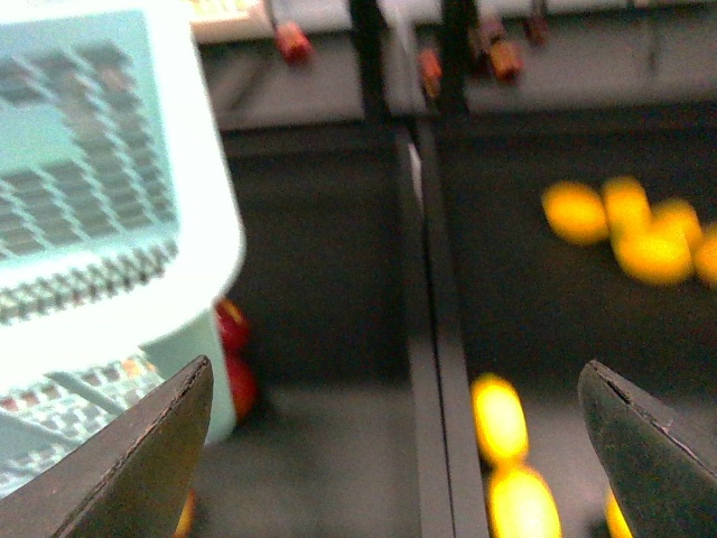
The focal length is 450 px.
spatial distance the dark divider seen at <433, 337> to the point at <658, 249>	35.6 centimeters
the point at <430, 189> to the point at <82, 191> dist	51.5 centimeters
depth reading for the dark divider seen at <433, 337>	52.6 centimeters
closer: the point at <138, 229> or the point at <430, 189>	the point at <138, 229>
which farther the point at <378, 411> or the point at <658, 249>	the point at <658, 249>
3D dist the point at <138, 229> to the point at <422, 164>	52.4 centimeters
